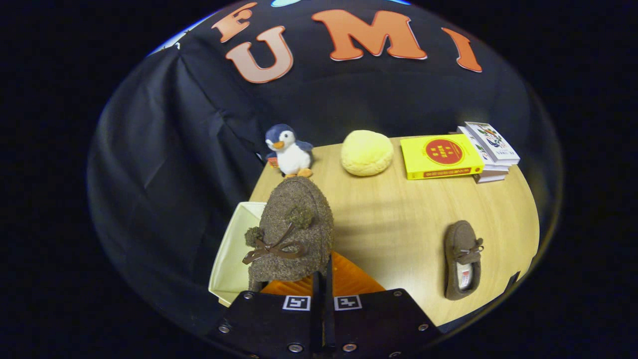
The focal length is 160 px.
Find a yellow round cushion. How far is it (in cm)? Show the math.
Location: (367, 152)
Edges: (340, 153), (394, 153)
Span in the image = 394 - 340 = 54 px
Real span ≈ 16.0 cm
Distance from the camera = focal length × real span / span in the image = 160 × 16.0 / 54 = 47.4 cm
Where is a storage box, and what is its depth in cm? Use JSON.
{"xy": [231, 250], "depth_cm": 30.4}
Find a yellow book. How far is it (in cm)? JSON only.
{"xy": [441, 155], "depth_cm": 39.9}
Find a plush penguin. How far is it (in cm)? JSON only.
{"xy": [289, 149], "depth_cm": 52.4}
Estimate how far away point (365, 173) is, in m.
0.468
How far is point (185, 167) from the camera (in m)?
0.564
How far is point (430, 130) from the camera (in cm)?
53.5
